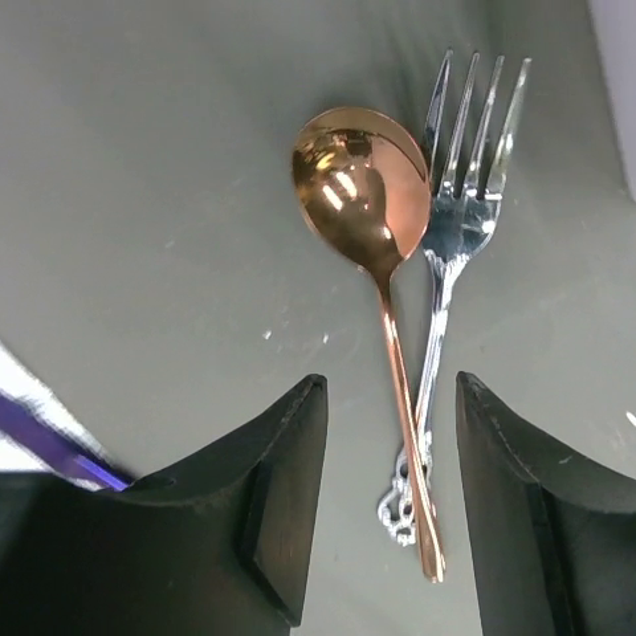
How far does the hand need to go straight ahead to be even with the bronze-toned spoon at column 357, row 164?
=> About 42 millimeters
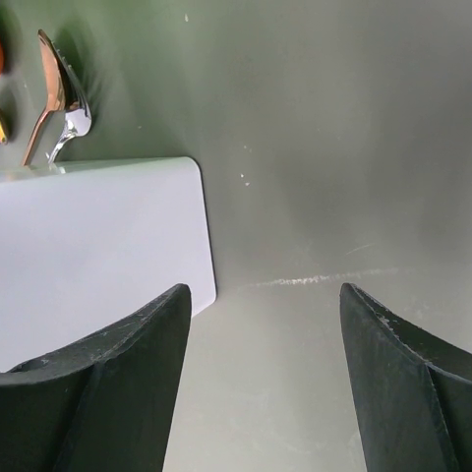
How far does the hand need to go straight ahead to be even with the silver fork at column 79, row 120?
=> About 139 millimeters
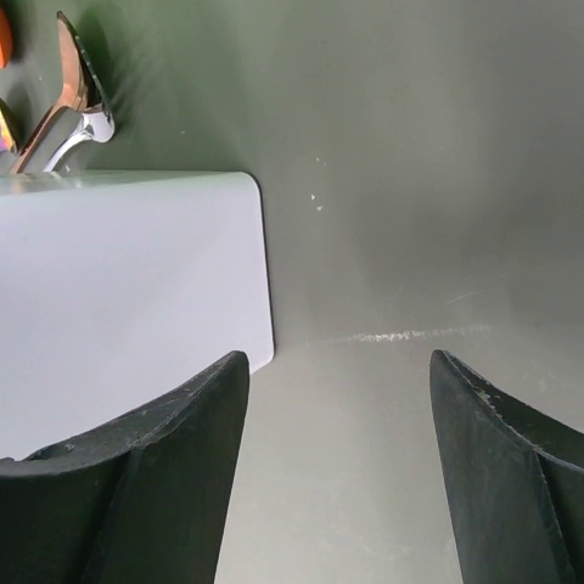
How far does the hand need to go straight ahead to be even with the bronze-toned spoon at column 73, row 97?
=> About 158 millimeters
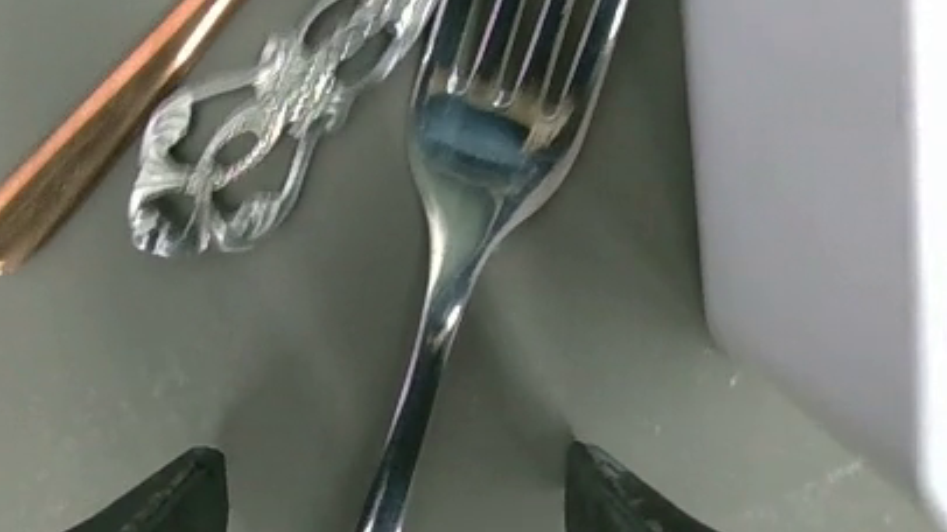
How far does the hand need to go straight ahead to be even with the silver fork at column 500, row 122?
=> About 35 millimeters
